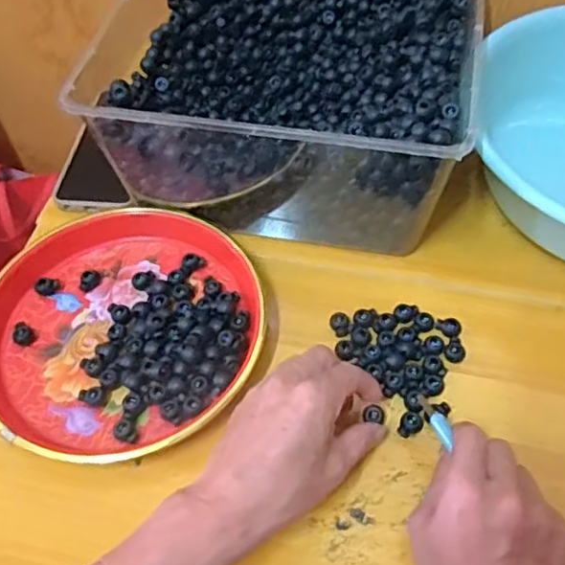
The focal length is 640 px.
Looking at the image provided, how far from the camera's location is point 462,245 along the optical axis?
53.9 cm

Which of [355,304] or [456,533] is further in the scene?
[355,304]

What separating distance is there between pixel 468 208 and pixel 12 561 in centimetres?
45.4

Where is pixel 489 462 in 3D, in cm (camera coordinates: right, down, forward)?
(12.6, 10.9, 38.9)

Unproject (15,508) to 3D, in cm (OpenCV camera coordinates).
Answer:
(-18.3, 15.5, 44.8)

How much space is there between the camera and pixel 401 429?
457mm

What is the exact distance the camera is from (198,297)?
0.53 m

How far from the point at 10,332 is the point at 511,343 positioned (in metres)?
0.39

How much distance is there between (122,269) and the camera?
542 mm

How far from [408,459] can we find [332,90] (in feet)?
1.07

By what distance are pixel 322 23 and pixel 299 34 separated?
2.4cm

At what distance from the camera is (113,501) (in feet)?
1.47

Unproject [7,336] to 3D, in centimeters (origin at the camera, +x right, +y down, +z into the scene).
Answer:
(-21.3, 4.2, 50.5)

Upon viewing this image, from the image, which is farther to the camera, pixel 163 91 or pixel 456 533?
pixel 163 91

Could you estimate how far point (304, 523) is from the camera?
16.91 inches

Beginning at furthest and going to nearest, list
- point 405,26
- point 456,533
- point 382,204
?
point 405,26 → point 382,204 → point 456,533

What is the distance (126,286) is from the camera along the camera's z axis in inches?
21.17

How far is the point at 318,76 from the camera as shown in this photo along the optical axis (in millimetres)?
592

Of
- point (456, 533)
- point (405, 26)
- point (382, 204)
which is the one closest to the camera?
point (456, 533)

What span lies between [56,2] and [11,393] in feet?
1.46

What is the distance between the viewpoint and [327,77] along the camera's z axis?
23.10 inches

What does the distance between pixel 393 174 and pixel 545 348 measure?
179mm

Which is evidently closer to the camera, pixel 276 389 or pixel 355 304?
pixel 276 389
